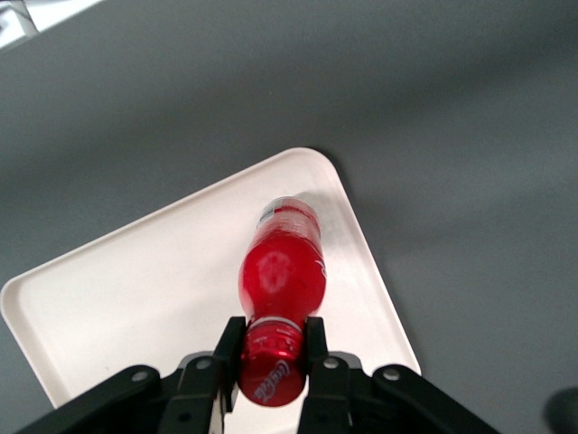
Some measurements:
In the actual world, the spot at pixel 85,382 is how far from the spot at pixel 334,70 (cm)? 40.3 cm
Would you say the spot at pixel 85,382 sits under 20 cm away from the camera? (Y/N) N
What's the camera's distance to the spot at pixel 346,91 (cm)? 29.8 cm
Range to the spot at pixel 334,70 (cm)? 29.6 cm
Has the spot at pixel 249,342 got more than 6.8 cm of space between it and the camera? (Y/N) Y
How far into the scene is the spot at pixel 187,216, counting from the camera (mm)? 328 mm
